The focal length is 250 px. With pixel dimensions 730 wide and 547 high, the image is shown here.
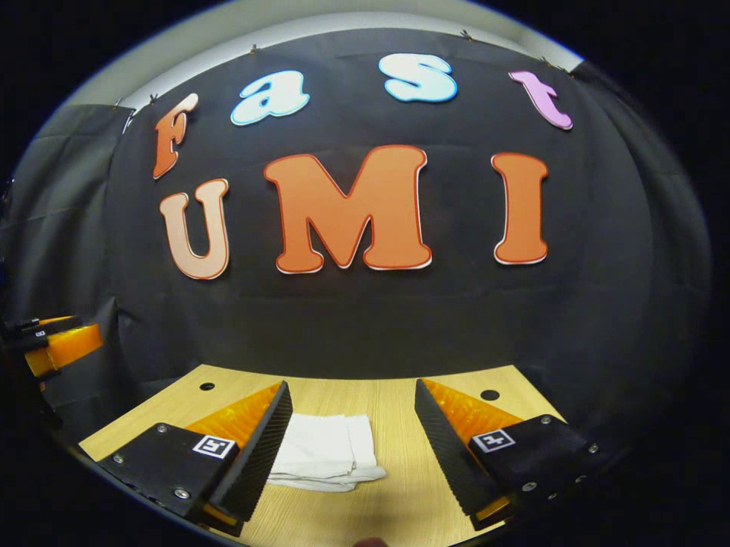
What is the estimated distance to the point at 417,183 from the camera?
50.6cm

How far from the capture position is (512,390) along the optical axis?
0.511 meters

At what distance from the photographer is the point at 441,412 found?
101mm

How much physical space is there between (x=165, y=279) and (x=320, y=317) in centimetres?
56.6

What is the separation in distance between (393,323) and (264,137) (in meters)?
0.638

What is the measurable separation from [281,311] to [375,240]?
32.8cm

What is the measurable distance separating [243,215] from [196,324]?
1.499 feet

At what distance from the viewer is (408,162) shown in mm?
495

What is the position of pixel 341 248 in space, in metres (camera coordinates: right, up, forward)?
(-0.055, 0.065, 0.557)

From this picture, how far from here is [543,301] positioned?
562mm

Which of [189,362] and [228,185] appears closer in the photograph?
[228,185]

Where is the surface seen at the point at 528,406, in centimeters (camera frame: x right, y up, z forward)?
(42.7, -37.5, 42.2)

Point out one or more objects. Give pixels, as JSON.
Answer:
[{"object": "table", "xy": [406, 472]}]

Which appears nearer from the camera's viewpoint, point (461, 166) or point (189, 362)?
point (461, 166)

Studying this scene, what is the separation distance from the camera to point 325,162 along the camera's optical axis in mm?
504

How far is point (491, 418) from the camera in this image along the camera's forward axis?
8.6 centimetres

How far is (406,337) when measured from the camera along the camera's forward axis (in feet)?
2.038
